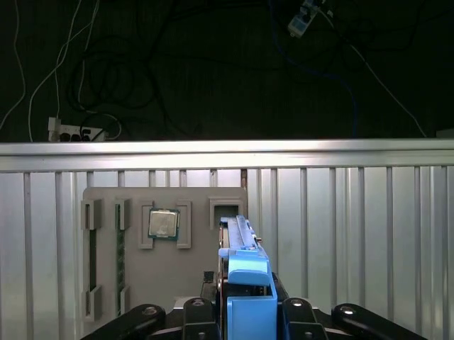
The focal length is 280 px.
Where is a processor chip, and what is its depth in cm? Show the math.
Position in the image: (164, 219)
Opposite edges: (149, 222), (177, 224)
Size in pixels = sqrt((177 - 149)**2 + (224 - 222)**2) = 28 px
Real size ~ 3.4 cm
Depth = focal length * real size / size in pixels = 280 * 3.4 / 28 = 34.0 cm
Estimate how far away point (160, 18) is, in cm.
116.7
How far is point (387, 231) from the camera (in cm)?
37.8
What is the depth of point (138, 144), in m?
0.360
